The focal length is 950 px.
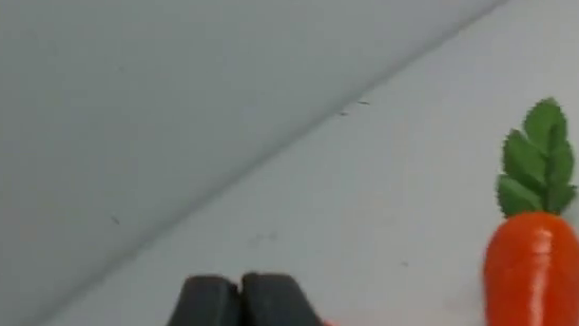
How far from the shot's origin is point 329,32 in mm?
754

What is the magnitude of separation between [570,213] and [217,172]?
1.185 ft

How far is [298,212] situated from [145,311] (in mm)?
132

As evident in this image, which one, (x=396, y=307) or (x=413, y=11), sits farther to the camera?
(x=413, y=11)

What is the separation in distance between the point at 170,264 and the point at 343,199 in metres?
0.161

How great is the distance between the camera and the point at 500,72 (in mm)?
660

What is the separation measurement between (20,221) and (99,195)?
0.227 ft

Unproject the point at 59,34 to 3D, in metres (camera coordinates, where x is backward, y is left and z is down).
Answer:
(-0.719, 0.176, -0.099)

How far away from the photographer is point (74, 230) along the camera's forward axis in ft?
2.611

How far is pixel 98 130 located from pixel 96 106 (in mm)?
21

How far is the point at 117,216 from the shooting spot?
79.6cm

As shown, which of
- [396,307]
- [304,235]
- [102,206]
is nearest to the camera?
[396,307]

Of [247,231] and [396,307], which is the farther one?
[247,231]

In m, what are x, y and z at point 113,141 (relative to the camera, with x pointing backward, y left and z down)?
(-0.766, 0.142, -0.017)

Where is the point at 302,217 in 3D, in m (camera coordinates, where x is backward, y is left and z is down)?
(-0.657, -0.008, 0.037)

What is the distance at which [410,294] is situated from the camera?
51.0 centimetres

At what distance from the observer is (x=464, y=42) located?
0.739 meters

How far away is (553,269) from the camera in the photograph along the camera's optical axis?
1.368 feet

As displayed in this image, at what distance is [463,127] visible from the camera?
2.058ft

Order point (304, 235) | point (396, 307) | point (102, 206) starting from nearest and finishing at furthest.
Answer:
point (396, 307), point (304, 235), point (102, 206)

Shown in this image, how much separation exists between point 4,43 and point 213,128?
17.9 centimetres

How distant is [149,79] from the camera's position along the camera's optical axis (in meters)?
0.747

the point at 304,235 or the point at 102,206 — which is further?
the point at 102,206
